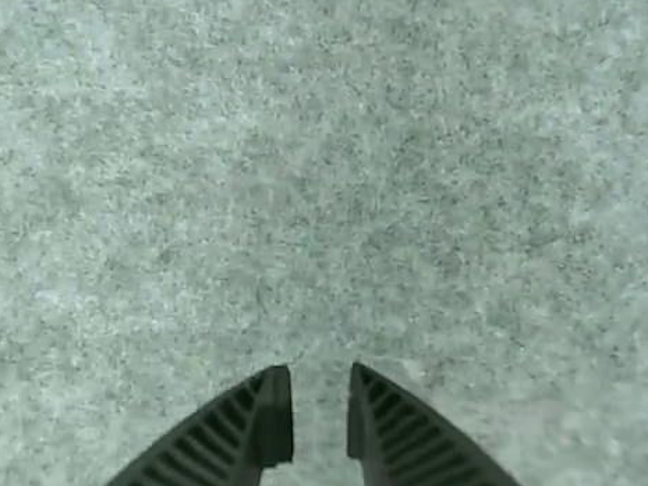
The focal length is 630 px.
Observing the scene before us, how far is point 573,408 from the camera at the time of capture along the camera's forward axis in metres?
0.194

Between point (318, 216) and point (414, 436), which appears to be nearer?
point (414, 436)

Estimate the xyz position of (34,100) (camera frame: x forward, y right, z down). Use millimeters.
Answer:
(181, -81, -40)

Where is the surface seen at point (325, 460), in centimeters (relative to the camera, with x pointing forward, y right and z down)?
(18.3, 0.0, 6.4)

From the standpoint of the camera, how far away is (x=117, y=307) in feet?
0.588

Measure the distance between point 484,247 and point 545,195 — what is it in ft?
0.085

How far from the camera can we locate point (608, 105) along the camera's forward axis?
0.203 metres

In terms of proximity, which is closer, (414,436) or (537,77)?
(414,436)

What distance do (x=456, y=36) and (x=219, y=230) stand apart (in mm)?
94

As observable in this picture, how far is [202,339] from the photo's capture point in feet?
0.596

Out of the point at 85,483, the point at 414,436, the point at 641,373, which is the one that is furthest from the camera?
the point at 641,373

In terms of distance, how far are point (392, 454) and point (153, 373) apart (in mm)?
98

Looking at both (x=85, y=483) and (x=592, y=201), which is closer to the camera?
(x=85, y=483)

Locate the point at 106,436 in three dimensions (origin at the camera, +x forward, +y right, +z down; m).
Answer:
(0.176, -0.062, 0.055)

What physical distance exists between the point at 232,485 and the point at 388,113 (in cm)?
13.0

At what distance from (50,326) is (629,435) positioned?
7.02 inches

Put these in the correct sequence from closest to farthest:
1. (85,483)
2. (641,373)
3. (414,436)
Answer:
(414,436) → (85,483) → (641,373)

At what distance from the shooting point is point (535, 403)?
0.193 m

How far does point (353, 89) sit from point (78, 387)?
0.118 m

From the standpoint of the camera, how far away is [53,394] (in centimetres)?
17.5

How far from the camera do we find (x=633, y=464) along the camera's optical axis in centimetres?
19.6

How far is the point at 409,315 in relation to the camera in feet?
0.623

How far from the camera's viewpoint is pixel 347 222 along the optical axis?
19.0 centimetres
